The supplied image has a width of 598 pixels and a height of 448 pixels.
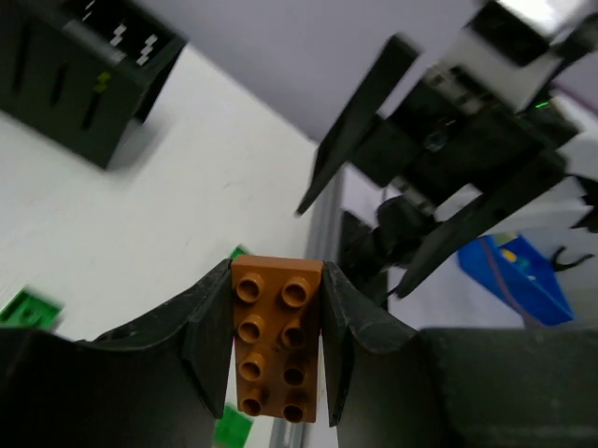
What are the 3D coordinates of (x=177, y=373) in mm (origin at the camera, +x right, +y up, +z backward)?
(-23, -30, -74)

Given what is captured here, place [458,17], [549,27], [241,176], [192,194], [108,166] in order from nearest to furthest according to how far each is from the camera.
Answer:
1. [549,27]
2. [108,166]
3. [192,194]
4. [241,176]
5. [458,17]

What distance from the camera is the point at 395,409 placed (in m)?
0.052

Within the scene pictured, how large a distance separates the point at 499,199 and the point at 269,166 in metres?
0.396

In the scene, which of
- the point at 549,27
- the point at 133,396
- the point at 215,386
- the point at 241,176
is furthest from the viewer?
the point at 241,176

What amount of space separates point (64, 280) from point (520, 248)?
1.064m

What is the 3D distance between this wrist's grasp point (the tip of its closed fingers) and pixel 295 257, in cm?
36.2

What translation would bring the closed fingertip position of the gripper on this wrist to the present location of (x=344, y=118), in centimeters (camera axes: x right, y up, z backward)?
(4.0, 8.9, -9.1)

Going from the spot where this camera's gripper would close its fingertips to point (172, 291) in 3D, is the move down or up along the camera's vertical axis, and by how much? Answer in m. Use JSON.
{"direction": "down", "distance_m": 0.048}

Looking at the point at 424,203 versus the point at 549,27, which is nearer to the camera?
the point at 549,27

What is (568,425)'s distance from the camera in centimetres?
2.9

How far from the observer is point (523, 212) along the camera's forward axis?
0.469 metres

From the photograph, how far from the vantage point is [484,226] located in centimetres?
22.9

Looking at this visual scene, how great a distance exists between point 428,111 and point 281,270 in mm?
179

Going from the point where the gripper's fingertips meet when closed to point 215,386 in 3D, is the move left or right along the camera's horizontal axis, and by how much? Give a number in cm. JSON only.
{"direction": "left", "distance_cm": 1.7}

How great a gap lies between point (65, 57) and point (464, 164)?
323 millimetres

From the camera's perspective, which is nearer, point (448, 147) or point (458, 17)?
point (448, 147)

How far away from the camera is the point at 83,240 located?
13.44 inches

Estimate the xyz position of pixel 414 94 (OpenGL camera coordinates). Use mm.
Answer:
(82, 89, -244)

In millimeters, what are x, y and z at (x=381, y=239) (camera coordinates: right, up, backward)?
(123, -16, -503)

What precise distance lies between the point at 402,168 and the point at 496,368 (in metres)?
0.252

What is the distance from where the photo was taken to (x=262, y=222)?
50.2 cm

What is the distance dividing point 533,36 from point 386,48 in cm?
7.4

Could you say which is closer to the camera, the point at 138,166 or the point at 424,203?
the point at 424,203

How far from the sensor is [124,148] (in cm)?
42.2

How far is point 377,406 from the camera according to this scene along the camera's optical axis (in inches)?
2.32

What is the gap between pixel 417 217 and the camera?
471 mm
